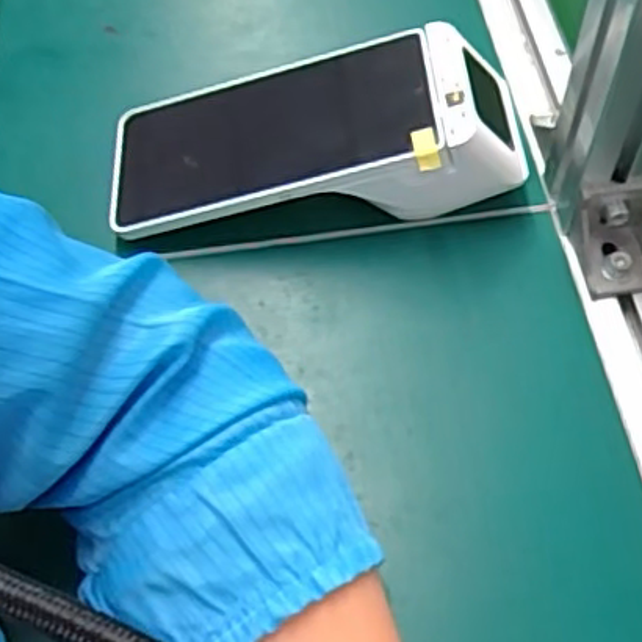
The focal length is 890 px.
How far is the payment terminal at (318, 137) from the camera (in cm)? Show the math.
Endpoints: (110, 215), (510, 97)
Real size ≈ 21.2 cm
Size in the image = √((510 - 110)² + (215 - 97)²) = 417 px
Distance from the camera = focal length · real size / size in the image = 890 · 21.2 / 417 = 45.2 cm
